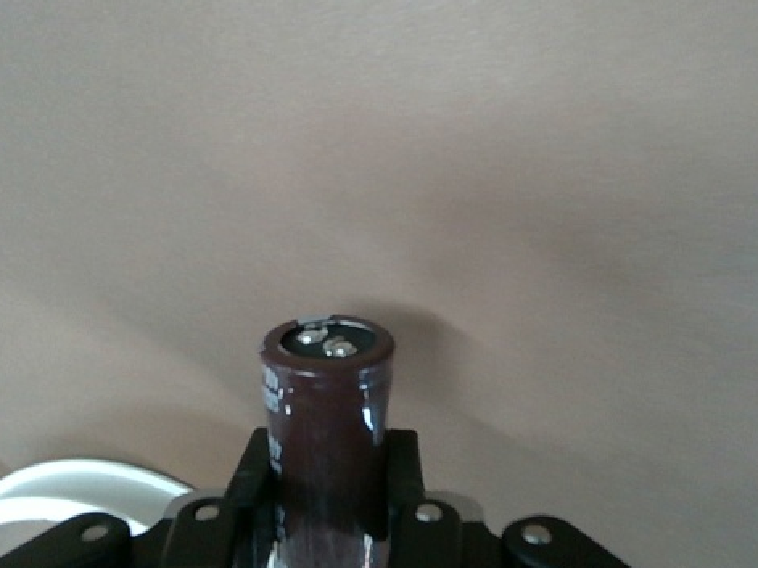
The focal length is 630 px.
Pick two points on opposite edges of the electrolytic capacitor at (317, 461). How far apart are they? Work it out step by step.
Real size ≈ 2.5 cm
Opposite edges: (271, 461), (383, 461)
Apparent size = 383 - 271 = 112 px
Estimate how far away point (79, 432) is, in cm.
21.3
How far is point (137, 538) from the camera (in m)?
0.12
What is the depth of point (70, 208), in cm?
19.4
